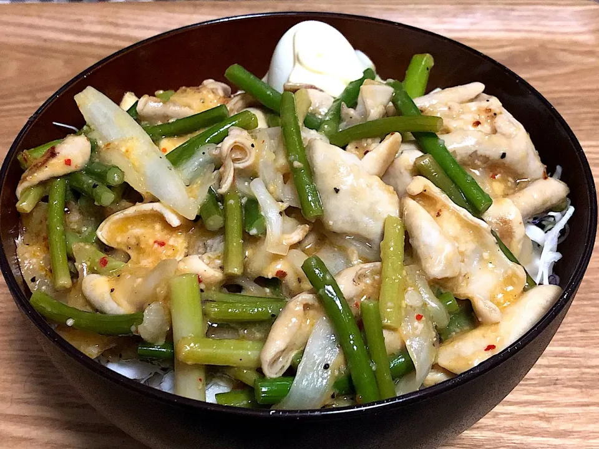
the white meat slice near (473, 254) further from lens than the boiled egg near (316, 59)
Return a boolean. False
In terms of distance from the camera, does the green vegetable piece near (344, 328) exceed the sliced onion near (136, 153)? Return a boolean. False
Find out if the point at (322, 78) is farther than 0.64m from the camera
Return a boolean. False
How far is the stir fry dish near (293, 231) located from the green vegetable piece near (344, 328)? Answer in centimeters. I'd say 3.4cm.
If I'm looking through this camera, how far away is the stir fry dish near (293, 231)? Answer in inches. Roughly 9.3in from the viewpoint.
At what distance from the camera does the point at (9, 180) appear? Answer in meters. It's 0.260m away.
